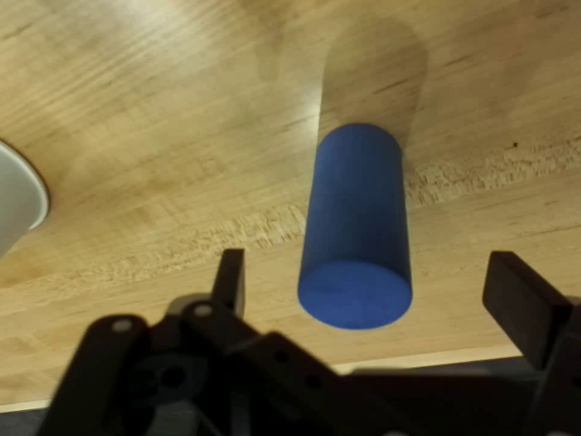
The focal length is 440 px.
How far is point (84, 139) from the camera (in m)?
0.214
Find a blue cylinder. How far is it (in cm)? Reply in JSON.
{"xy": [355, 292], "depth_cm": 13.8}
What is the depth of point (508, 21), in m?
0.150
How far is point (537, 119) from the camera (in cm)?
17.1
